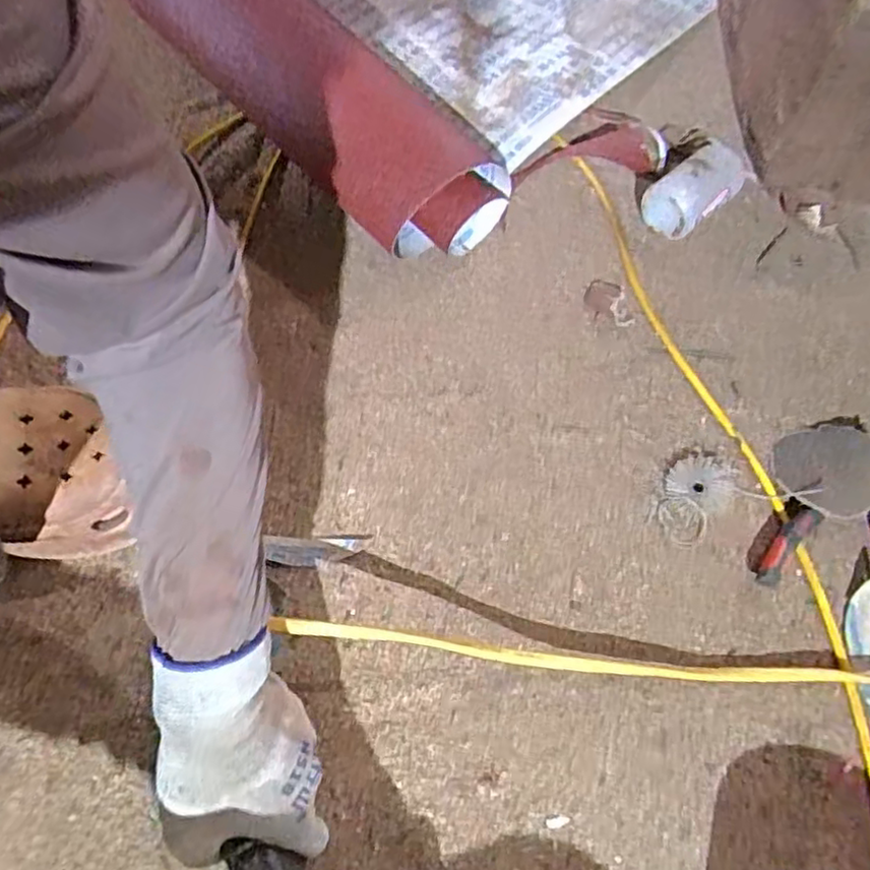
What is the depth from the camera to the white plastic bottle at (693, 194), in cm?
62.6
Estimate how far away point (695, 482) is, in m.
0.523
